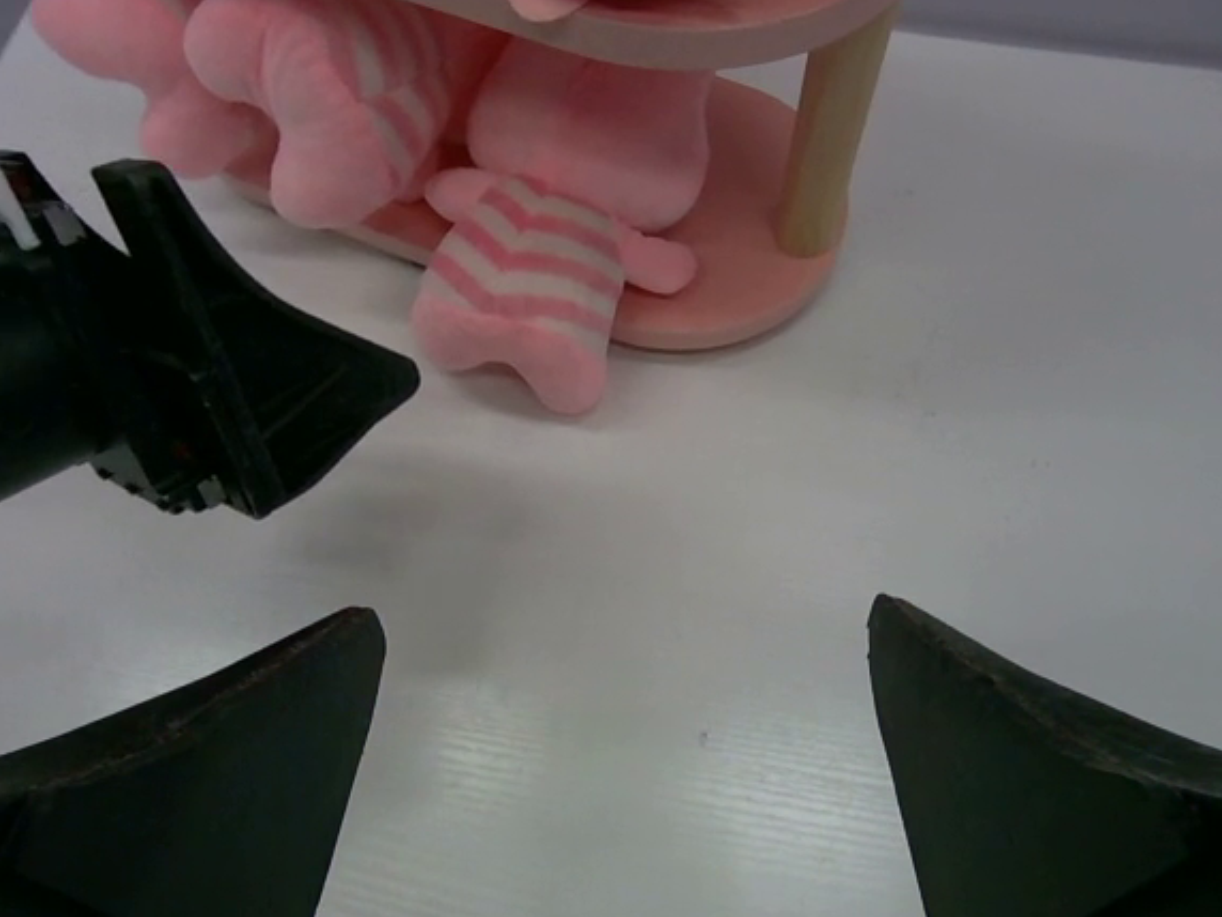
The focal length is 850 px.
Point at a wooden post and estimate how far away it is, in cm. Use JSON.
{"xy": [844, 69], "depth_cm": 33.0}
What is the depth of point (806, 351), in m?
0.442
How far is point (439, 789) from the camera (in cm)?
35.3
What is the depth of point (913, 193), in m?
0.486
